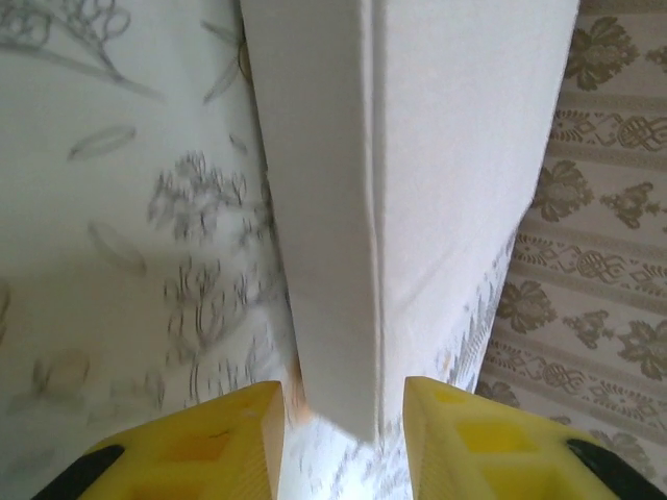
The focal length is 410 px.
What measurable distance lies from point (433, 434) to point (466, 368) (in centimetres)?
35.2

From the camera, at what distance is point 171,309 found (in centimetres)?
8.4

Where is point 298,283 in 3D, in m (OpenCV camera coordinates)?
(-0.010, 0.009, 0.107)

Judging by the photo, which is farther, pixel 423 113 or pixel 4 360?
pixel 423 113

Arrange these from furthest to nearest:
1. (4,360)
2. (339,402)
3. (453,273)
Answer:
(453,273) → (339,402) → (4,360)

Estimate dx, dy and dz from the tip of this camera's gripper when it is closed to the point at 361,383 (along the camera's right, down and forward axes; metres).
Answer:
(0.005, 0.002, 0.018)

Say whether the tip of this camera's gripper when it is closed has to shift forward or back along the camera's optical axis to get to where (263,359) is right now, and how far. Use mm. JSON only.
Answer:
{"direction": "forward", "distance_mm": 22}

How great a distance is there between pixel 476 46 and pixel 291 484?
0.157 metres

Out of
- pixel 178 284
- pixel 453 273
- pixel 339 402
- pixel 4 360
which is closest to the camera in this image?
pixel 4 360

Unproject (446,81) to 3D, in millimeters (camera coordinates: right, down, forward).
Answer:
(25, -38, 91)

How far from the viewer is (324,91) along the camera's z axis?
2.83 inches

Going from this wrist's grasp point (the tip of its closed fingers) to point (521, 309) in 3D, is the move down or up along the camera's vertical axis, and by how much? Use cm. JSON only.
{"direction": "down", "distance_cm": 3.7}

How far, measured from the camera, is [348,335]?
10.4 cm

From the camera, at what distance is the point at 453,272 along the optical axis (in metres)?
0.144

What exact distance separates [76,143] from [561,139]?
18.93 inches

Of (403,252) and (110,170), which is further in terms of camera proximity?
(403,252)

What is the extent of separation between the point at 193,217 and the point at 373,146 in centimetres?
3.9

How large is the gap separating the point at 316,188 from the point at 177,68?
0.034 m

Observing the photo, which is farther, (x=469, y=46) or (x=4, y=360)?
(x=469, y=46)

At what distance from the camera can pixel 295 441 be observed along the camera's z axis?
0.144m

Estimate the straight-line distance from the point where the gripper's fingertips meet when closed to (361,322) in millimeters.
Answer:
18

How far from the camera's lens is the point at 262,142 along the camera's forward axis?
92 millimetres

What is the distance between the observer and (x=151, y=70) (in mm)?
68

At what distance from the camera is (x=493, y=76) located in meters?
0.120

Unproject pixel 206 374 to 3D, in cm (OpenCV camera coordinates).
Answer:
(-3.1, 3.0, 9.8)

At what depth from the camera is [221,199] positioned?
8.7 cm

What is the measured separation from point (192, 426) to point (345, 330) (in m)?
0.044
